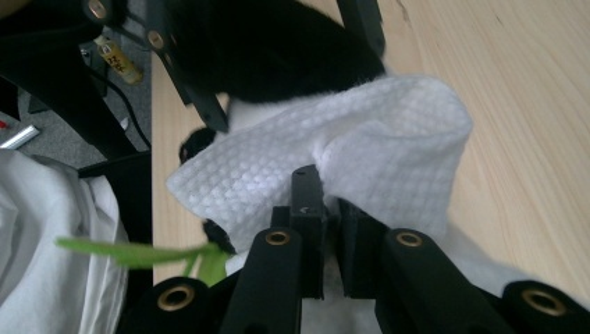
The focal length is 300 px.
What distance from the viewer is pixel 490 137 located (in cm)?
24.3

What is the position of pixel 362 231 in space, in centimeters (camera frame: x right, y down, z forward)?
(1.8, 1.7, 7.8)

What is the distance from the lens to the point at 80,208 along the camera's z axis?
1.034 ft

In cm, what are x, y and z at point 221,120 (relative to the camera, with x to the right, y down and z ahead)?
(-3.4, -2.3, 14.3)

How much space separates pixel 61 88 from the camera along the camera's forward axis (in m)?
0.377

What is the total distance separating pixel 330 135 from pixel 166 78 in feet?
0.809

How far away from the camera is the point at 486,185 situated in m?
0.229

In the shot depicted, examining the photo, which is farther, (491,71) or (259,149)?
(491,71)

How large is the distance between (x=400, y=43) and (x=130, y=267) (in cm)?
35.3

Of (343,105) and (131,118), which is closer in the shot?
(343,105)

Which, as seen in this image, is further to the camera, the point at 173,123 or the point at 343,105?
the point at 173,123

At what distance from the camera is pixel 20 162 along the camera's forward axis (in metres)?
0.317

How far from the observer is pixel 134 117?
1.083 m

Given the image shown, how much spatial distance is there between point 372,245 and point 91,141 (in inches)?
21.61

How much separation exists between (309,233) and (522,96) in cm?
26.9

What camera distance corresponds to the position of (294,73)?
5.76 inches

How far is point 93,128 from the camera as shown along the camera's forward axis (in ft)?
1.518
